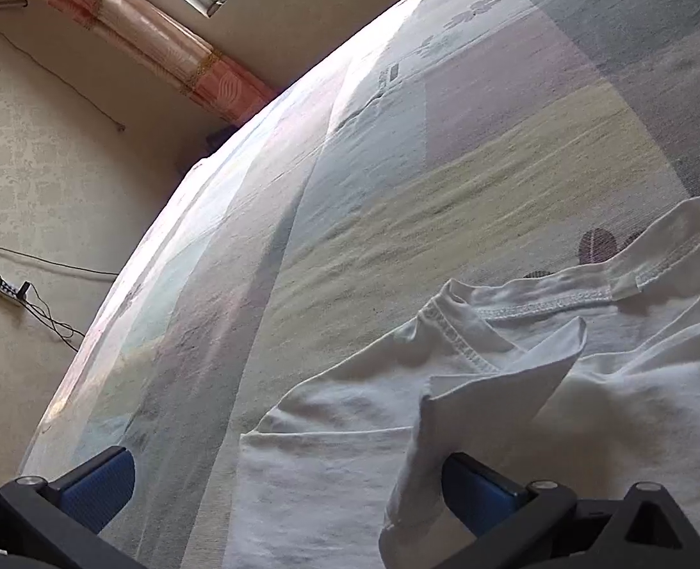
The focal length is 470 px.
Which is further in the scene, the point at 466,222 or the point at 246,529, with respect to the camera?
the point at 466,222

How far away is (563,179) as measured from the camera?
27.4cm

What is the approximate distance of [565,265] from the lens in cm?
23.5

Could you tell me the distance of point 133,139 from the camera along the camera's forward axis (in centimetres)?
236.0

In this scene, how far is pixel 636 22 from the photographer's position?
31.4cm

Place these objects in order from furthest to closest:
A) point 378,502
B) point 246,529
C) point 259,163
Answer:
1. point 259,163
2. point 246,529
3. point 378,502

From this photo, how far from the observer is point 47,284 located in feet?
5.530

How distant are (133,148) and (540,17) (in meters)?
2.372

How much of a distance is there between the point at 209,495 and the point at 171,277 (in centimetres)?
53.6

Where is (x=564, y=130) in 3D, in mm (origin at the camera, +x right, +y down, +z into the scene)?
(152, -111, 301)

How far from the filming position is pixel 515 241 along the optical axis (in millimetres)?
273

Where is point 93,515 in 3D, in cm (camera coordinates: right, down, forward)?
(-6.2, 5.5, 9.4)

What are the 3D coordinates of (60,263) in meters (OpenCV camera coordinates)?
(-1.220, -0.122, 1.771)

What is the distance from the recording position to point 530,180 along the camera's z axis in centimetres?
29.7

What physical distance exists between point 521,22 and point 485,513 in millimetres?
539

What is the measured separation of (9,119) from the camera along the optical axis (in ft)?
5.860

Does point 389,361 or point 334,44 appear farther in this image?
point 334,44

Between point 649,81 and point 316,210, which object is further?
point 316,210

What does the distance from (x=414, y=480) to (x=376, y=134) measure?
46.0cm

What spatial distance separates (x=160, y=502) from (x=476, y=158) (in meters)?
0.381

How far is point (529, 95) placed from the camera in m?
0.360

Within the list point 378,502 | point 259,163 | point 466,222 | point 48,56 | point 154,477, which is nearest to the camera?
point 378,502

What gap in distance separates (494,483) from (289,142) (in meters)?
0.782
